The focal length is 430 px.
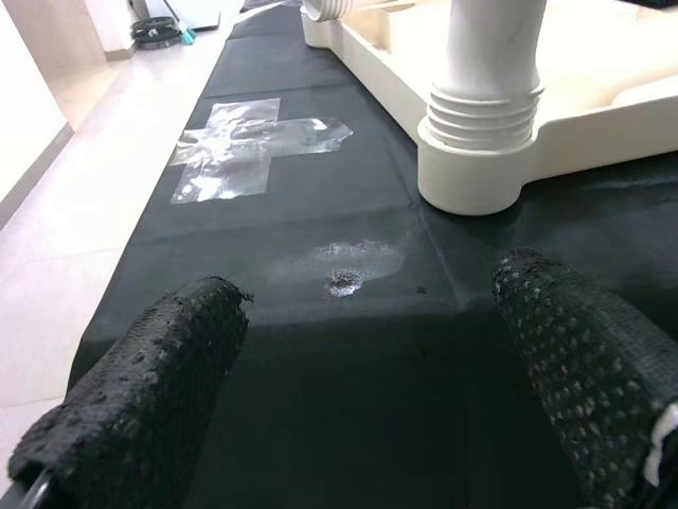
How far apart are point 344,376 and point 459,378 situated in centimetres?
5.1

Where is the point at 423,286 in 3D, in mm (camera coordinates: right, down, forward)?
(36, 14, 199)

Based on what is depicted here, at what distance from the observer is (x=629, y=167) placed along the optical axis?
0.251 m

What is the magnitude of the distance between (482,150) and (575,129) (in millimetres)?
57

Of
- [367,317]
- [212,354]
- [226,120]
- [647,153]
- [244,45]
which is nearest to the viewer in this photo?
[212,354]

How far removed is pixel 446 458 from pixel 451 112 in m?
0.165

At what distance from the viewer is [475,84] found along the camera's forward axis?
0.642 feet

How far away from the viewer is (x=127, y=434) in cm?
5.8

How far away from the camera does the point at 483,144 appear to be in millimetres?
211

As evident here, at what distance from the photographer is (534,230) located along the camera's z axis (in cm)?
21.9

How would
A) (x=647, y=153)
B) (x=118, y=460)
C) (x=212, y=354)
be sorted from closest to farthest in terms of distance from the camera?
(x=118, y=460) < (x=212, y=354) < (x=647, y=153)

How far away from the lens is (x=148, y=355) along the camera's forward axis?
6.5 centimetres

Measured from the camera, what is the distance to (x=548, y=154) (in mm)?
233

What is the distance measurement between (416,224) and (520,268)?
0.144 metres

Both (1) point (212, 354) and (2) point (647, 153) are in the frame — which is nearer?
(1) point (212, 354)

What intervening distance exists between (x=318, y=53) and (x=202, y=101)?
16.4 cm

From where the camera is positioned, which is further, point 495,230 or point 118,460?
point 495,230

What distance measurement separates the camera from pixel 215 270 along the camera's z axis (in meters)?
0.222

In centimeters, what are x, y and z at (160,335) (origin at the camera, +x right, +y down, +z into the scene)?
(-3.0, 1.3, 6.9)

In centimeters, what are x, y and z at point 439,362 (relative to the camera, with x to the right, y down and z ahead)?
(4.2, 4.6, 19.0)

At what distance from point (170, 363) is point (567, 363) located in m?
0.065

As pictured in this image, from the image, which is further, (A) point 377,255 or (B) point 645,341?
(A) point 377,255

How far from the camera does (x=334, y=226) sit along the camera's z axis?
240 millimetres
